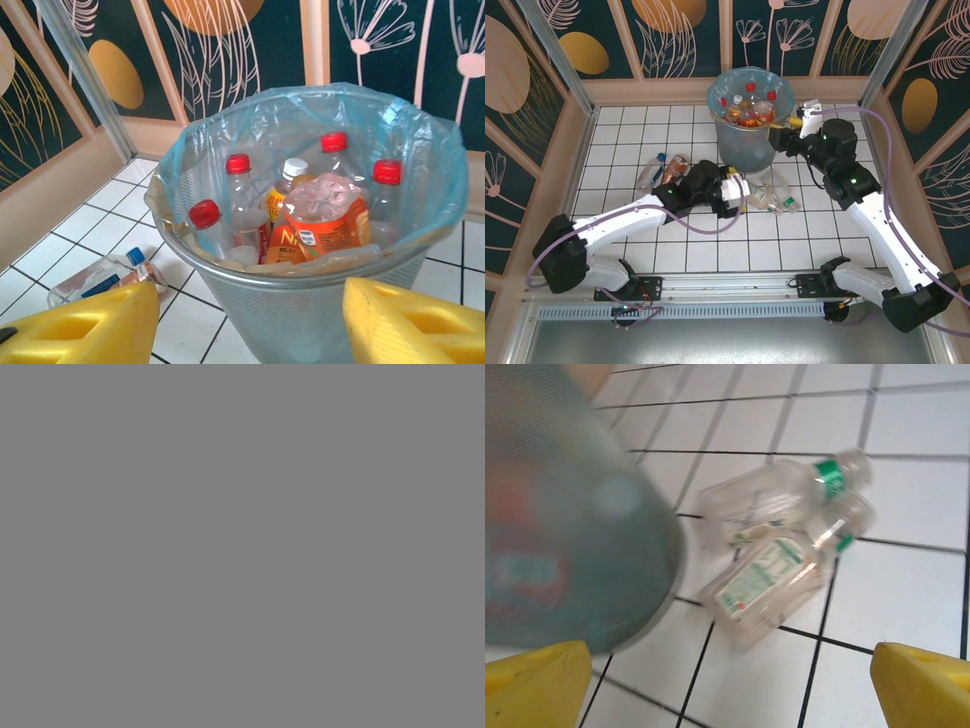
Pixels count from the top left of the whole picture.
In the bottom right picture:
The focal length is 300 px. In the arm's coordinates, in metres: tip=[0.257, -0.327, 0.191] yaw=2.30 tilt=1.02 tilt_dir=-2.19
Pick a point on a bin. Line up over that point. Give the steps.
Bin: at (561, 538)
Spot straight below the gripper: (801, 694)
Error right in the picture ≈ -0.122 m
Error up in the picture ≈ 0.082 m
Picture right, in the arm's axes = (cos(yaw), sin(yaw)) = (cos(2.30), sin(2.30)) = (-0.666, 0.746)
Picture up, in the arm's axes = (-sin(yaw), cos(yaw)) = (-0.746, -0.666)
Move = error right × picture right + error up × picture up = -0.122 × (-0.666, 0.746) + 0.082 × (-0.746, -0.666) = (0.020, -0.146) m
New position = tip + move = (0.257, -0.327) + (0.020, -0.146) = (0.277, -0.473) m
Distance to move = √(0.020² + (-0.146)²) = 0.147 m
Lined up already (within 0.02 m)? 0.147 ≥ 0.02, so no
